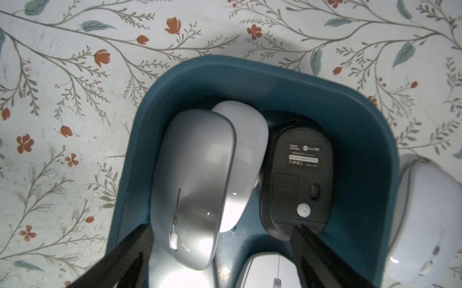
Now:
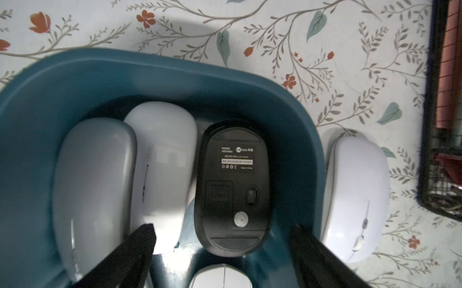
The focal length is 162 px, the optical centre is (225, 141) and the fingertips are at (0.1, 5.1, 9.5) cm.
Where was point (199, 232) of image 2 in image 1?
[264, 216]
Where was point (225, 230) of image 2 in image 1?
[288, 217]
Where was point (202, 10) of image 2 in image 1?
[302, 29]
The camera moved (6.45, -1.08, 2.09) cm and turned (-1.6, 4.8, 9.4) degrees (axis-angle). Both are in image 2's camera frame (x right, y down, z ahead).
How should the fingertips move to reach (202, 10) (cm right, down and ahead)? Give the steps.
Match in image 1: (302, 29)
Lens distortion: small
Corrected for the turn = (302, 29) rotated by (1.6, -4.8, -9.4) degrees = (268, 16)
Shift in x = 268 - 202 = 66 px
Pixels from centre = 268 - 225 = 43 px
Depth = (focal length * move right - pixels from centre * move ahead) / shift = (162 * 6.45 - 43 * 2.09) / 66 = (1044.9 - 89.87) / 66 = 955.03 / 66 = 14.5 cm
Right of the camera ≈ -2.0 cm
Down from the camera ≈ -11.1 cm
From the fingertips = (right, down, depth) - fingertips = (-2.0, -11.1, 14.5) - (0.1, 5.1, 9.5) = (-2.1, -16.2, 5.0) cm
Between the fingers? no
